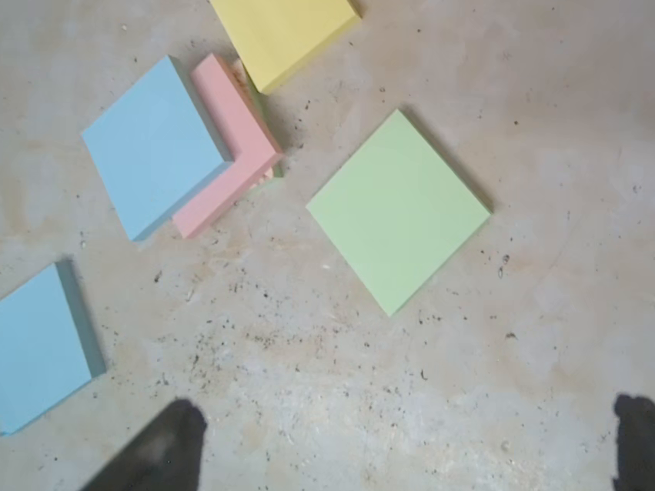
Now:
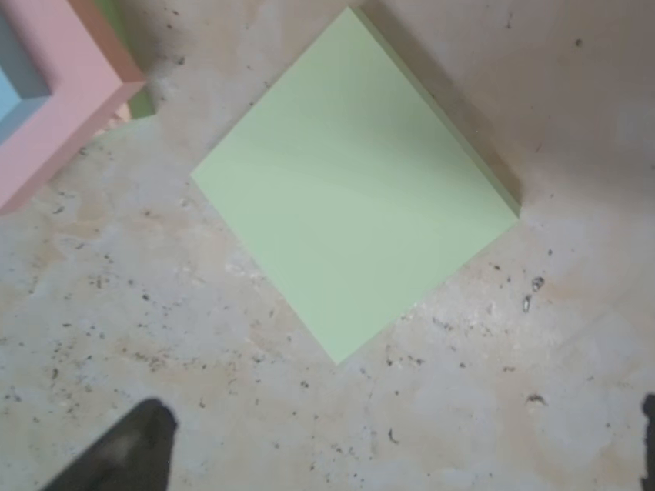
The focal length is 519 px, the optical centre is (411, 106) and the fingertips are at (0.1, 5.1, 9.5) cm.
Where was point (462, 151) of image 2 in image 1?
[459, 181]
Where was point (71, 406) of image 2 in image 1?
[205, 383]
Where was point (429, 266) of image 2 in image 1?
[441, 247]
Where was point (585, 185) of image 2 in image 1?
[526, 199]
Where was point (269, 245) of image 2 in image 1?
[350, 243]
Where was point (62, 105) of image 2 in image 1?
[239, 167]
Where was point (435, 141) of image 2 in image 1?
[443, 176]
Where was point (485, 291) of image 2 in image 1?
[476, 267]
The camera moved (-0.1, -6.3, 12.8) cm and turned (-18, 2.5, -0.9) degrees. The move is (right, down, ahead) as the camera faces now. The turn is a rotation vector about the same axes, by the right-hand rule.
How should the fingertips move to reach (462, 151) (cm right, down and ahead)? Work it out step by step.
Same point in image 1: (459, 181)
Lens distortion: small
Without the rotation = (459, 181) rotated by (18, -2.5, 0.9) degrees = (436, 17)
Parallax in y = 17 - 151 = -134 px
Pixels from centre = 17 - 106 = -89 px
Depth = (focal length * move down - pixels from centre * move ahead) / parallax = (519 * (-6.3) - (-89) * 12.8) / (-134) = (-3269.7 - (-1139.2)) / (-134) = -2130.5 / (-134) = 15.9 cm
Right of the camera = (x - centre x) * depth / focal length = (462 - 411) * 15.9 / 519 = 1.6 cm
Down from the camera = (y - centre y) * depth / focal length = (151 - 106) * 15.9 / 519 = 1.4 cm
From the fingertips = (right, down, depth) - fingertips = (1.6, 1.4, 15.9) - (0.1, 5.1, 9.5) = (1.5, -3.7, 6.4) cm
Between the fingers? no
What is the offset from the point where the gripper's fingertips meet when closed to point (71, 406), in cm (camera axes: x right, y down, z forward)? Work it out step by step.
Same point in image 1: (205, 383)
Lens distortion: small
Without the rotation = (205, 383) rotated by (18, -2.5, 0.9) degrees = (199, 198)
Parallax in y = 198 - 406 = -208 px
Pixels from centre = 198 - 106 = 92 px
Depth = (focal length * move down - pixels from centre * move ahead) / parallax = (519 * (-6.3) - 92 * 12.8) / (-208) = (-3269.7 - 1177.6) / (-208) = -4447.3 / (-208) = 21.4 cm
Right of the camera: about -14.1 cm
Down from the camera: about 11.5 cm
From the fingertips = (right, down, depth) - fingertips = (-14.1, 11.5, 21.4) - (0.1, 5.1, 9.5) = (-14.2, 6.4, 11.9) cm
Between the fingers? no
